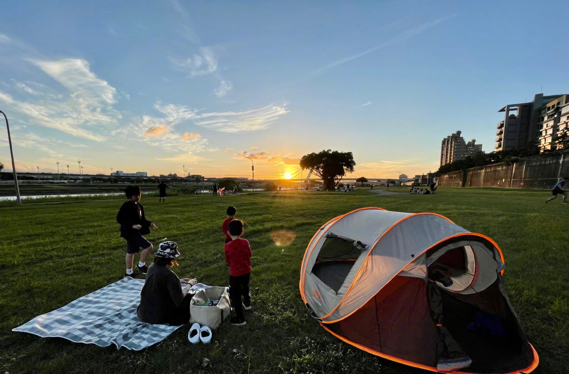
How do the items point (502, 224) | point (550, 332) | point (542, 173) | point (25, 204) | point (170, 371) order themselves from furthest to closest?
point (542, 173), point (25, 204), point (502, 224), point (550, 332), point (170, 371)

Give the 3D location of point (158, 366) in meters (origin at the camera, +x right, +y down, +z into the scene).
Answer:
(-1.56, 2.23, 2.85)

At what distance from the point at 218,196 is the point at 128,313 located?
23745 mm

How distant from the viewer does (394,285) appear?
11.2ft

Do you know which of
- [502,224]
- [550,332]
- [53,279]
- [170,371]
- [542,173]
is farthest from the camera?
[542,173]

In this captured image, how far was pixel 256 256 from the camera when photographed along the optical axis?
686cm

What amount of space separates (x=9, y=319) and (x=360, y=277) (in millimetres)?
5751

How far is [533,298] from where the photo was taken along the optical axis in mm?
4309

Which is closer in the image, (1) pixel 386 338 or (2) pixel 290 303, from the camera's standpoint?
(1) pixel 386 338

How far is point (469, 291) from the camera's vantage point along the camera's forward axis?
4.01m

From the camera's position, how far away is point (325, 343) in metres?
3.29

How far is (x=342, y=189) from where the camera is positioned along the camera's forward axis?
48.9 meters

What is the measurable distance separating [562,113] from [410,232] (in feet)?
335

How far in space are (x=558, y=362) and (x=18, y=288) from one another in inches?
364

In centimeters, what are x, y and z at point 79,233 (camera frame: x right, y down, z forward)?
(-845, 191, 949)

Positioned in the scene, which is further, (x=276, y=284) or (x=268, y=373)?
(x=276, y=284)

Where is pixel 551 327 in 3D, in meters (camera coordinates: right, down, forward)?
(4.13, 2.18, 3.57)

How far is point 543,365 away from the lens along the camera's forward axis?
2875mm

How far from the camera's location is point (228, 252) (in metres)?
3.73

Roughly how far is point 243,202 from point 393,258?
18.2 m

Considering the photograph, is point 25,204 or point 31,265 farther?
point 25,204

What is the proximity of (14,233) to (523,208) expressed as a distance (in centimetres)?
2646

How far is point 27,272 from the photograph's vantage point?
5.70 metres
